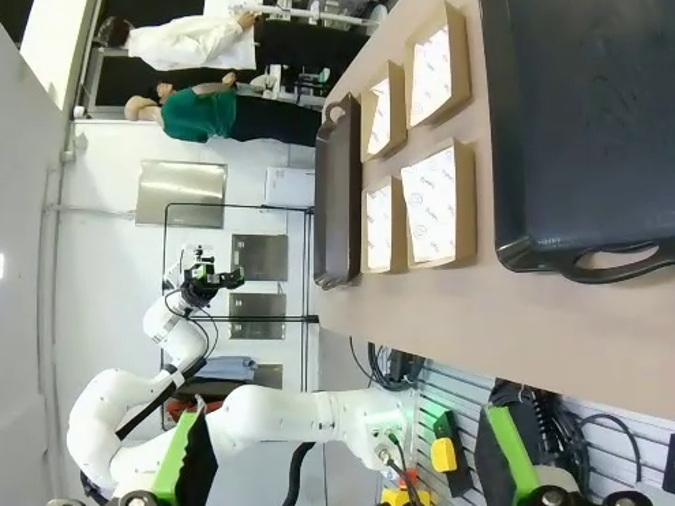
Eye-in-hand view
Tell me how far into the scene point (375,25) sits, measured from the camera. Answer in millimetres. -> ~3040 millimetres
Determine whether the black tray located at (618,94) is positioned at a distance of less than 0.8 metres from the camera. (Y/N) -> Y
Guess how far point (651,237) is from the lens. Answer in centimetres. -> ~30.4 centimetres
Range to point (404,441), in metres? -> ~0.977 metres
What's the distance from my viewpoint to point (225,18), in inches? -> ~87.1 inches
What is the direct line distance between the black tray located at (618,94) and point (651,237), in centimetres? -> ~11.8 centimetres
